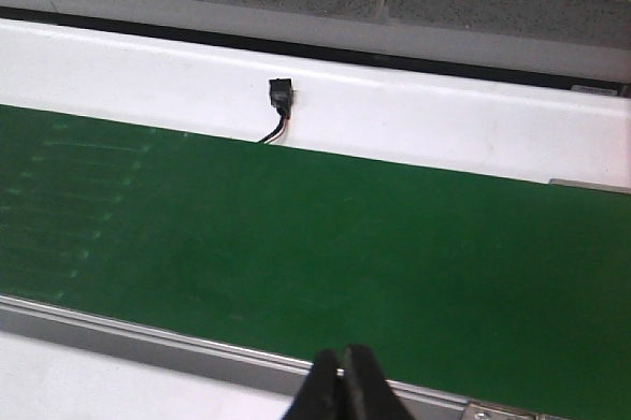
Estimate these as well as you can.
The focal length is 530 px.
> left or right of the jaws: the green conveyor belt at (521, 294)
Hmm, right.
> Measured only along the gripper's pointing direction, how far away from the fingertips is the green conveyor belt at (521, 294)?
The green conveyor belt at (521, 294): 17.0 centimeters.
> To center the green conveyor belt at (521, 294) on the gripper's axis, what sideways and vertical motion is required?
Move 9.6 centimeters right and 5.9 centimeters down.
